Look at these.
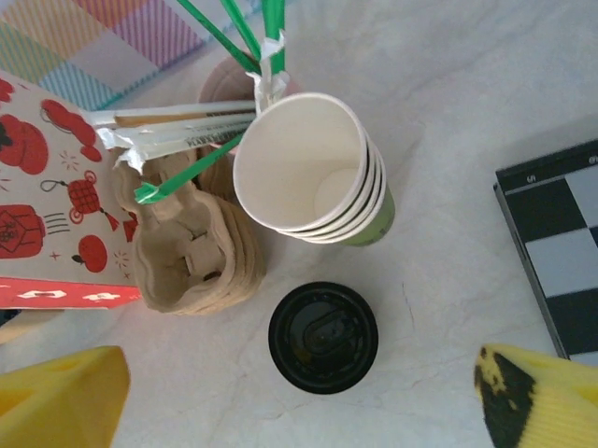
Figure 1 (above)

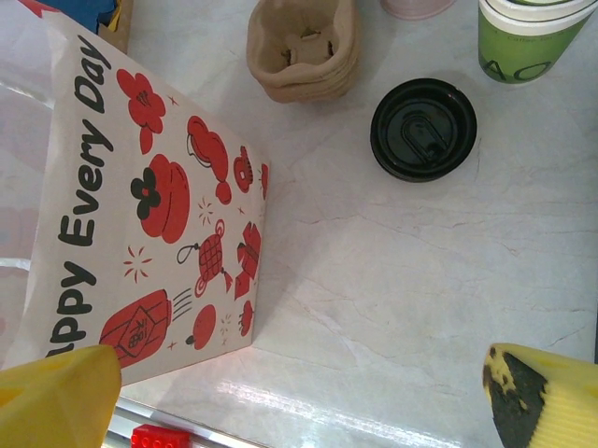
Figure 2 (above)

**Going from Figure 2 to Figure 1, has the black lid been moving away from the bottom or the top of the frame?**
the top

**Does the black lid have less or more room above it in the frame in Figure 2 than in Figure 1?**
less

